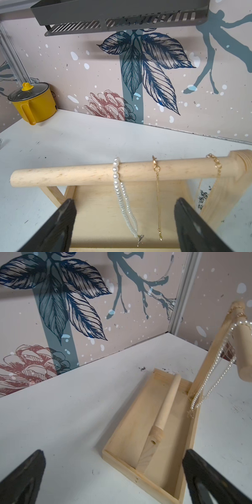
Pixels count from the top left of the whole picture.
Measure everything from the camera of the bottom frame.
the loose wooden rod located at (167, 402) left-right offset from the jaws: 8.4 centimetres to the right.
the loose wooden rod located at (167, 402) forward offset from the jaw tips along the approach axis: 11.7 centimetres.
